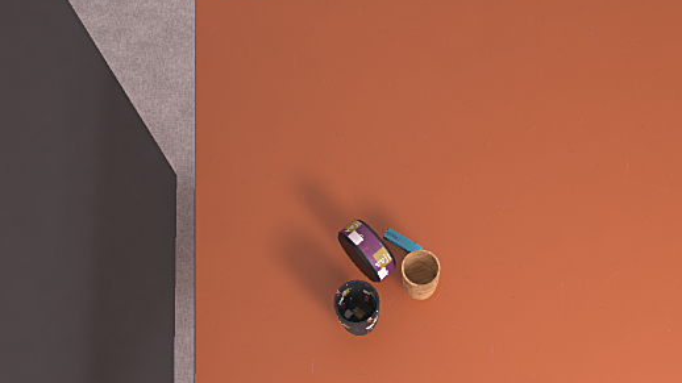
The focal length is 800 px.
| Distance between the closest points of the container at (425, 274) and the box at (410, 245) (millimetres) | 14 |
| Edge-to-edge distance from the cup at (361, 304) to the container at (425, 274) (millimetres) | 40 |
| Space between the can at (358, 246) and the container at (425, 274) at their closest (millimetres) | 10 |
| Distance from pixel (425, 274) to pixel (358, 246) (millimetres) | 119 |
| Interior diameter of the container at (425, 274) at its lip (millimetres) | 45 |
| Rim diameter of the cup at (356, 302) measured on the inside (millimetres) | 51 |
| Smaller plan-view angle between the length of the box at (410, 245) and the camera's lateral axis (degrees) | 34 |
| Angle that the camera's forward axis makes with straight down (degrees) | 24 |
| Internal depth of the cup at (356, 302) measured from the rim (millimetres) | 78 |
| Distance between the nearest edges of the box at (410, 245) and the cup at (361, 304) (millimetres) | 86 |
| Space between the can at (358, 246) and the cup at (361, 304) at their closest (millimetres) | 17 |
